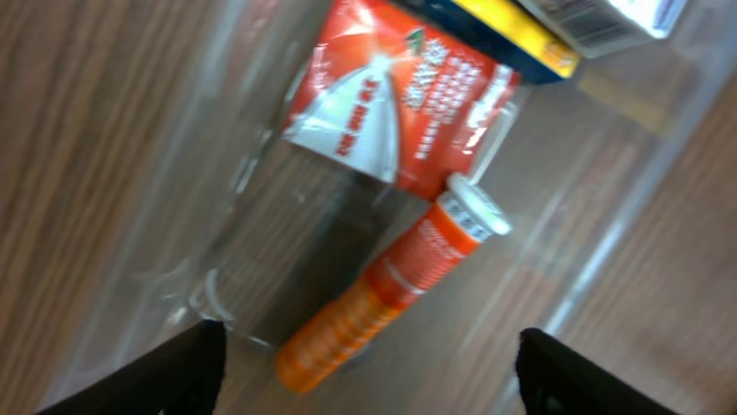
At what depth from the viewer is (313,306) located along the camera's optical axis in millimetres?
214

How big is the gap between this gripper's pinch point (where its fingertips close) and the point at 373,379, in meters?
0.151

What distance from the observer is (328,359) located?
189 millimetres

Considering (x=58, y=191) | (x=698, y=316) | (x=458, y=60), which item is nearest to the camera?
(x=458, y=60)

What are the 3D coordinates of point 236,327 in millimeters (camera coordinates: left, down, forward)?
(77, 68, 213)

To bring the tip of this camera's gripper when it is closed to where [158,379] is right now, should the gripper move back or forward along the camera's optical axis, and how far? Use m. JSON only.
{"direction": "back", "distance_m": 0.029}

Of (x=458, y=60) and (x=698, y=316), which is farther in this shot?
(x=698, y=316)

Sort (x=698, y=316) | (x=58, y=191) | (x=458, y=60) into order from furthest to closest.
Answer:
(x=698, y=316) → (x=58, y=191) → (x=458, y=60)

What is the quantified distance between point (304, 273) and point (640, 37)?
184mm

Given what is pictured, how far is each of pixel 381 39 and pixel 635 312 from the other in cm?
22.9

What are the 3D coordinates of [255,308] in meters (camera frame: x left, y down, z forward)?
(0.065, 0.056, 0.211)

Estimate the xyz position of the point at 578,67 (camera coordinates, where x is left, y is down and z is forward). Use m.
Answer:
(-0.113, -0.077, 0.201)

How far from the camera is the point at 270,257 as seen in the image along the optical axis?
20.6 cm

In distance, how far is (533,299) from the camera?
8.97 inches

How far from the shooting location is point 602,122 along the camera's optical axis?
20.9 cm

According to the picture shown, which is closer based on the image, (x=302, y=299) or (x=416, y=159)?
(x=416, y=159)

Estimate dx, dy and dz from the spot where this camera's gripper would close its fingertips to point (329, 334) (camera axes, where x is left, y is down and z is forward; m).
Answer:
(0.019, 0.029, 0.090)

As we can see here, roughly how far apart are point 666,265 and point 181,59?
0.303 metres

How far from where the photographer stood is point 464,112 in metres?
0.173

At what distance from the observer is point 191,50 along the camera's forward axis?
0.182 meters

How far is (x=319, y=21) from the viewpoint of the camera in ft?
0.601

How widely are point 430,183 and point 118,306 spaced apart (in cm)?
18.2

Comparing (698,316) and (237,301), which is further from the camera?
(698,316)

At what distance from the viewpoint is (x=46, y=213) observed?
0.191 meters

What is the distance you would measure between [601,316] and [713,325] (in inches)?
3.21

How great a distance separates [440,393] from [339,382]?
65 mm

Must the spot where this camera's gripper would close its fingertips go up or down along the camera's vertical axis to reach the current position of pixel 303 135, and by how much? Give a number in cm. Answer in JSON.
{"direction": "up", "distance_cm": 6.6}
